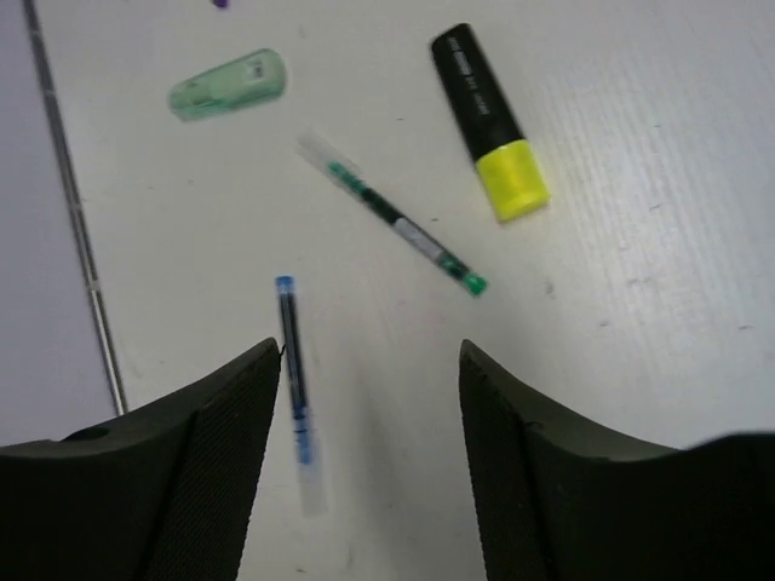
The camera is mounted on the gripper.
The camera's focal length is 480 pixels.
Input: I want to know the distance between the gripper fingertips and the green pen at (316, 150). No need to be exact.
Output: 17 centimetres.
Input: Could you estimate how far the yellow-ended highlighter at (499, 148) is from the camera? No need to be exact.
Output: 23 centimetres.
Input: Which way should the end effector shift to line up with the yellow-ended highlighter at (499, 148), left or right?
Output: Right.
